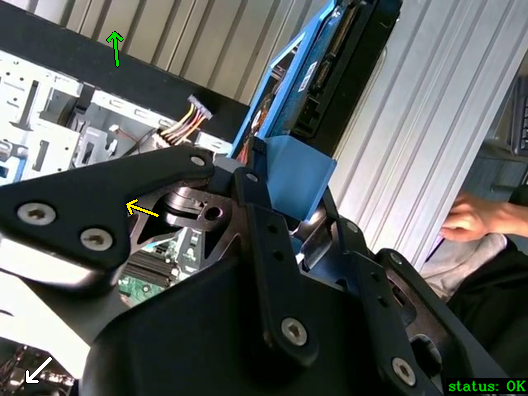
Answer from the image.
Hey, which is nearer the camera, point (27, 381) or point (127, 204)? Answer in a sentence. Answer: That would be point (127, 204).
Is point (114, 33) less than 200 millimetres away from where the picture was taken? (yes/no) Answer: No
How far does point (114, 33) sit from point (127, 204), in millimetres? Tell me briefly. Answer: approx 435 millimetres
